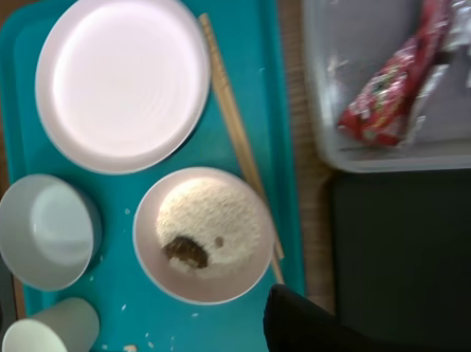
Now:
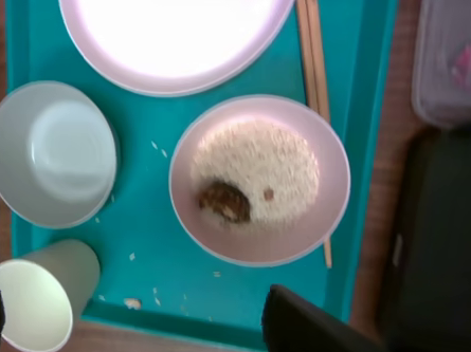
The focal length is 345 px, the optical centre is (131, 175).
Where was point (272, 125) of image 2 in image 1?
[214, 185]
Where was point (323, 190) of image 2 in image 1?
[262, 233]
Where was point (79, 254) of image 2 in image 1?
[80, 310]
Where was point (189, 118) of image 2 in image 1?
[151, 187]
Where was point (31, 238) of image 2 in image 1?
[41, 300]
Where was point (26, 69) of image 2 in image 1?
[22, 163]
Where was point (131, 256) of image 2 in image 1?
[123, 307]
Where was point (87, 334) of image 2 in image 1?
out of view
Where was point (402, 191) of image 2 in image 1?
[330, 225]
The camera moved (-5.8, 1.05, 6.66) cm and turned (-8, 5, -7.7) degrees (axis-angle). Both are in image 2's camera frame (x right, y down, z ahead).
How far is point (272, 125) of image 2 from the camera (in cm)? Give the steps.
Match in image 1: (214, 185)
Lens distortion: small
Without the rotation = (214, 185) rotated by (8, -5, 7.7) degrees = (184, 146)
Shift in x = 184 - 272 = -88 px
Pixels from centre = 184 - 131 = 53 px
Depth = (focal length × move right - pixels from centre × move ahead) / shift = (345 × (-5.8) - 53 × 6.66) / (-88) = (-2001 - 352.98) / (-88) = -2353.98 / (-88) = 26.7 cm
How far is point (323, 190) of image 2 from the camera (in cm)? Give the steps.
Match in image 1: (262, 233)
Lens distortion: small
Without the rotation = (262, 233) rotated by (8, -5, 7.7) degrees = (221, 198)
Shift in x = 221 - 323 = -102 px
Pixels from centre = 221 - 131 = 90 px
Depth = (focal length × move right - pixels from centre × move ahead) / shift = (345 × (-5.8) - 90 × 6.66) / (-102) = (-2001 - 599.4) / (-102) = -2600.4 / (-102) = 25.5 cm
